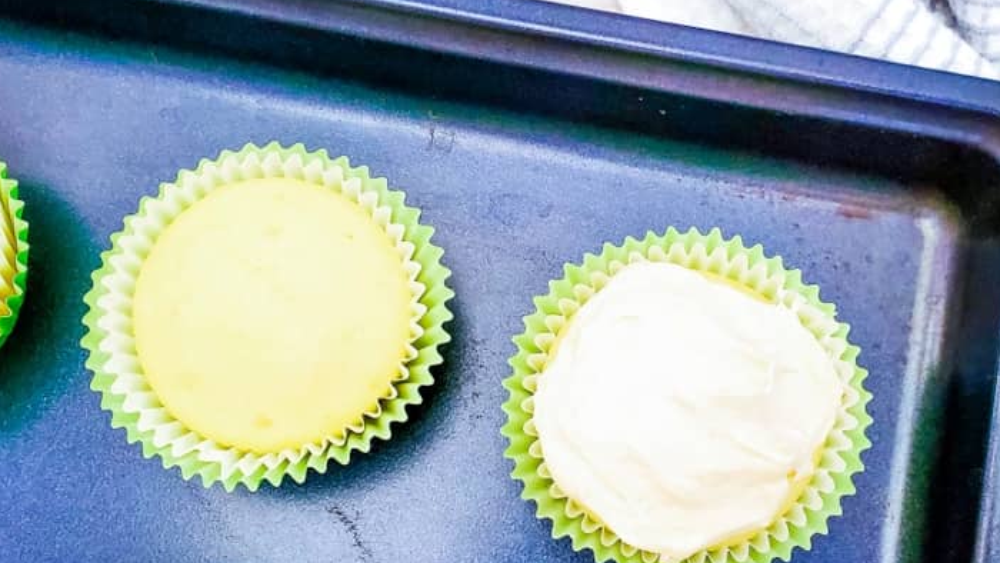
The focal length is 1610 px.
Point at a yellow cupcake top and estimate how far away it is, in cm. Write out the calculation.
Location: (273, 315)
Edge pixels: (140, 365), (407, 265)
Size in pixels = sqrt((407 - 140)**2 + (365 - 265)**2) = 285 px
Physical size ~ 5.3 cm
Depth = focal length * physical size / size in pixels = 1610 * 5.3 / 285 = 29.9 cm
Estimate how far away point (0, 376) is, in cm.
32.1
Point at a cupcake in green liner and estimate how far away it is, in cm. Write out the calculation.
Location: (686, 409)
Edge pixels: (513, 359), (859, 457)
Size in pixels = sqrt((859 - 513)**2 + (457 - 359)**2) = 360 px
Physical size ~ 6.5 cm
Depth = focal length * physical size / size in pixels = 1610 * 6.5 / 360 = 29.1 cm
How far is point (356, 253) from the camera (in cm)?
30.5
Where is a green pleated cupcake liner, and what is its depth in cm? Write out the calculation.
Location: (120, 332)
Edge pixels: (97, 390), (433, 230)
Size in pixels = sqrt((433 - 97)**2 + (390 - 230)**2) = 372 px
Physical size ~ 7.2 cm
Depth = focal length * physical size / size in pixels = 1610 * 7.2 / 372 = 31.2 cm
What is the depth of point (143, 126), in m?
0.332
